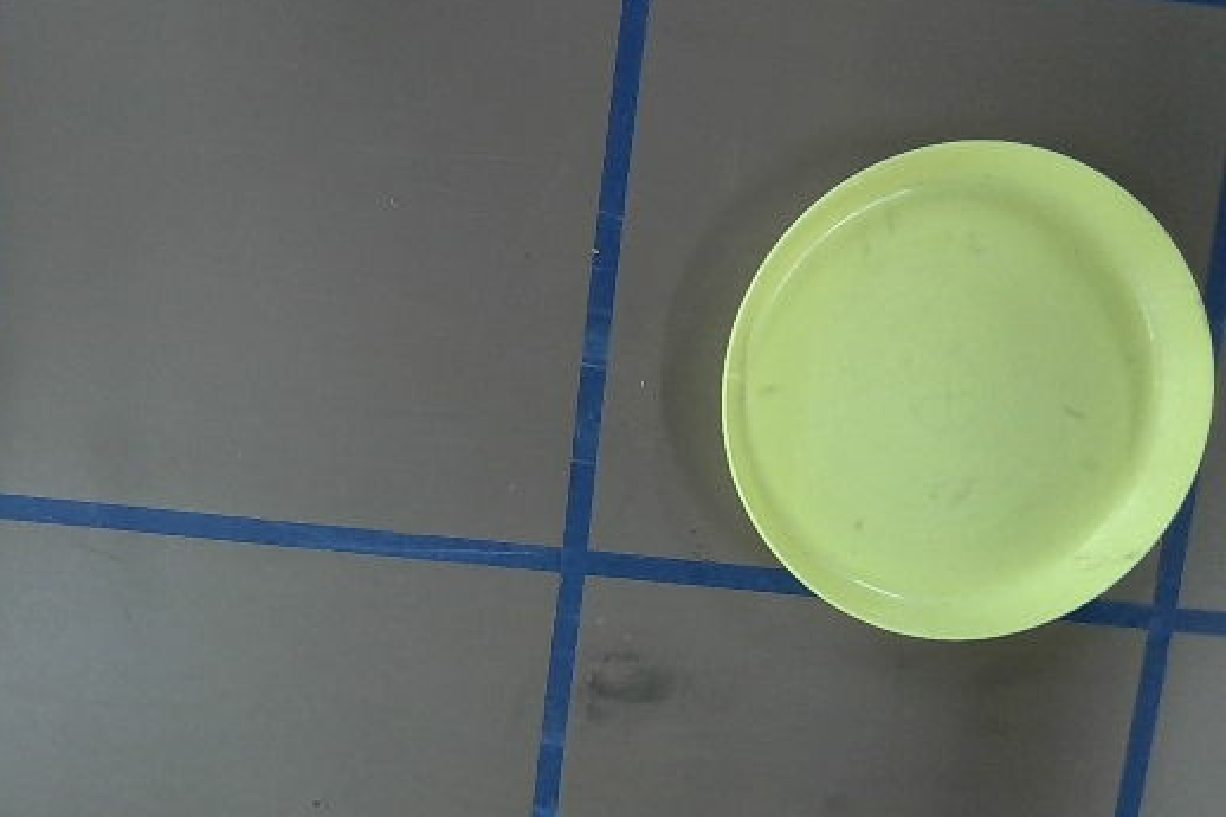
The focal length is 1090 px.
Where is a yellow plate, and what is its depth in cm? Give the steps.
Location: (964, 387)
Endpoints: (805, 586), (1131, 194)
Apparent span = sqrt((1131 - 805)^2 + (586 - 194)^2) = 510 px
Actual span ≈ 18.6 cm
Depth = focal length * actual span / apparent span = 1090 * 18.6 / 510 = 39.8 cm
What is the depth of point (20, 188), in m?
0.41
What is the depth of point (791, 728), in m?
0.44
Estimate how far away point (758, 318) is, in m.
0.42
